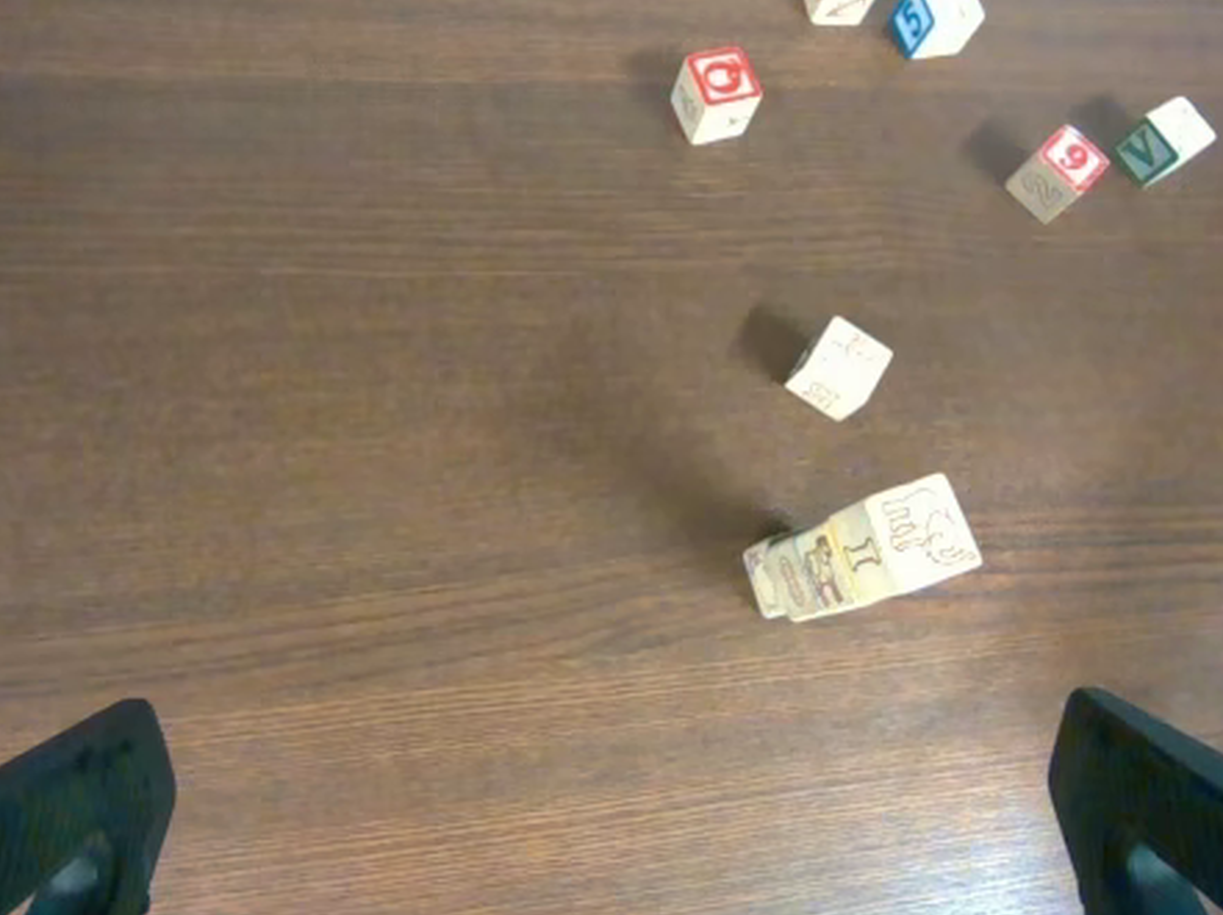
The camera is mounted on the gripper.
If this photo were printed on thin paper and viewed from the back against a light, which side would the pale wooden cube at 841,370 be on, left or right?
Left.

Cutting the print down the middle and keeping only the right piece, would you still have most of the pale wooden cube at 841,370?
Yes.

